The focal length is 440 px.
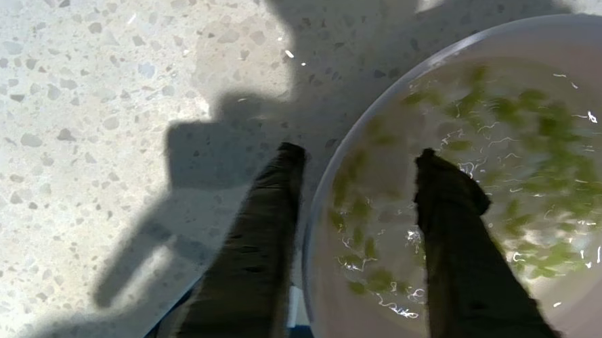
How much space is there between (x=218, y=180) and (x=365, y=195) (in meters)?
0.052

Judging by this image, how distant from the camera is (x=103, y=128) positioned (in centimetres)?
14.4

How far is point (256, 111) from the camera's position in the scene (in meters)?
0.149

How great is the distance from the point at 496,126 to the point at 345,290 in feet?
0.256

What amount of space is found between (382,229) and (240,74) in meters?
0.073

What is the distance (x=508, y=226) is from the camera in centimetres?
16.2

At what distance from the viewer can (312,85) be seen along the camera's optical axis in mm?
149

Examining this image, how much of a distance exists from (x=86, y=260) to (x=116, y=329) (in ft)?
0.102

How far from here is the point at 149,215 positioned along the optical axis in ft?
0.503

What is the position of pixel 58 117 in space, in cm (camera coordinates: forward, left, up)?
(14.2, 7.7, 1.6)

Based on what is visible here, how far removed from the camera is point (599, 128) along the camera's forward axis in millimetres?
146

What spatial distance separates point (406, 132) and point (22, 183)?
0.129 metres

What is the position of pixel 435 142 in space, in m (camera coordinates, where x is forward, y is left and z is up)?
(0.154, -0.047, 0.009)

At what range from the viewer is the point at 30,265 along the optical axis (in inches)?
6.05

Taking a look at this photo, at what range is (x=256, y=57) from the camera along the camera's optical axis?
0.145 m

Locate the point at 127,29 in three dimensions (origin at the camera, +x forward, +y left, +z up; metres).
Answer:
(0.138, 0.053, 0.042)

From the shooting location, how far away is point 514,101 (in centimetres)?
14.8

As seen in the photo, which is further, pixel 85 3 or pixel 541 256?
pixel 541 256

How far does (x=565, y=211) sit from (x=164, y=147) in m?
0.144
